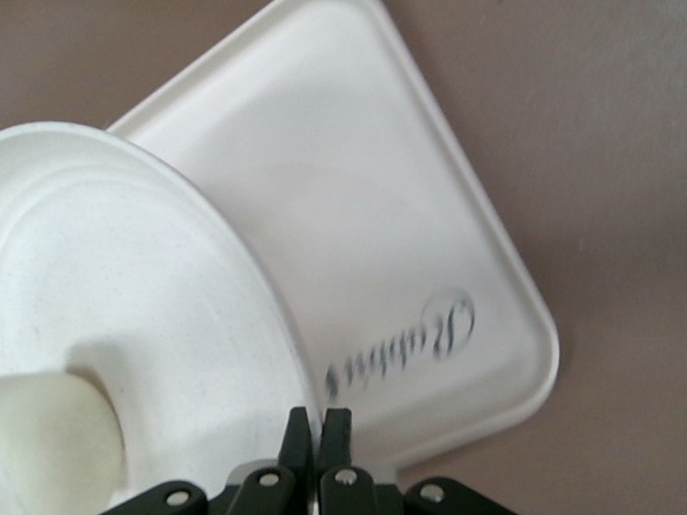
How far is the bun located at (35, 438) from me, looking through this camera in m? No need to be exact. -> 0.17 m
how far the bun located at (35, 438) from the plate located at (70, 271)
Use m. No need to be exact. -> 0.06 m
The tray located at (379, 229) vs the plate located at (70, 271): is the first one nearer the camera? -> nope
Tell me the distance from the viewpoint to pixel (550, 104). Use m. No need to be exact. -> 0.22 m
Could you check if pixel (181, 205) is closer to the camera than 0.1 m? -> nope
